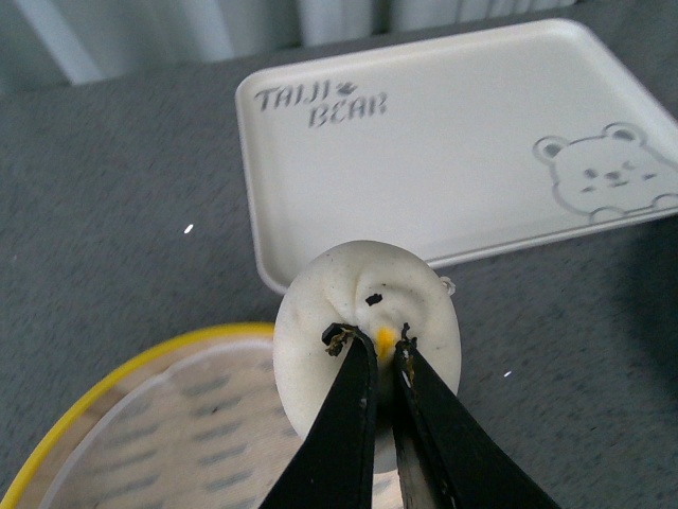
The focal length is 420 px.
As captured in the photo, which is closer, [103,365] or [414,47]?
[103,365]

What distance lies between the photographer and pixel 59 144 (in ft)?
1.371

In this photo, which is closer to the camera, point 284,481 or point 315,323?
point 284,481

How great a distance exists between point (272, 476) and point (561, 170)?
13.37 inches

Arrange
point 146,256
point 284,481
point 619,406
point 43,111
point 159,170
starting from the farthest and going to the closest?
1. point 43,111
2. point 159,170
3. point 146,256
4. point 619,406
5. point 284,481

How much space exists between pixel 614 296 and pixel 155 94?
470 millimetres

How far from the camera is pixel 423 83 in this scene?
1.463 feet

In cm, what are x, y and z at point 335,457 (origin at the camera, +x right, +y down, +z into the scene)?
(0.0, 2.9, 6.3)

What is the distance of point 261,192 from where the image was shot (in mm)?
365

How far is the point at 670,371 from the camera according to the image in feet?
0.920

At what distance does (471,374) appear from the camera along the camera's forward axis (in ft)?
0.928

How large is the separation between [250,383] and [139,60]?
39.0 cm

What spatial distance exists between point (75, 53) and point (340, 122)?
0.937ft

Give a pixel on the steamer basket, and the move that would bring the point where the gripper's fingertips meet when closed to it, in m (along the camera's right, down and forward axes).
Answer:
[158,423], offset (-0.113, 0.072, 0.140)

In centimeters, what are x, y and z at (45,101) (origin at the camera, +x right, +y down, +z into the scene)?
(-32.1, -17.4, 45.8)

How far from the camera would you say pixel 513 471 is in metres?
0.061

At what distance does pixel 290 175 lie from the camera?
0.378m

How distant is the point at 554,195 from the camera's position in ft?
1.173

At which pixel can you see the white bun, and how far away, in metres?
(364,318), 0.096 metres

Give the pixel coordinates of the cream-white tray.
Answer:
(444, 137)
